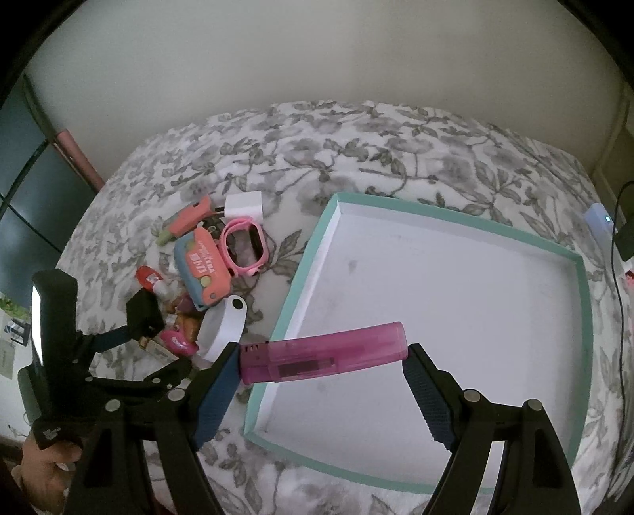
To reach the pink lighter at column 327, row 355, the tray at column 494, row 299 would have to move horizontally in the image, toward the left.
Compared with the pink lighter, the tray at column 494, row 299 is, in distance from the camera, farther.
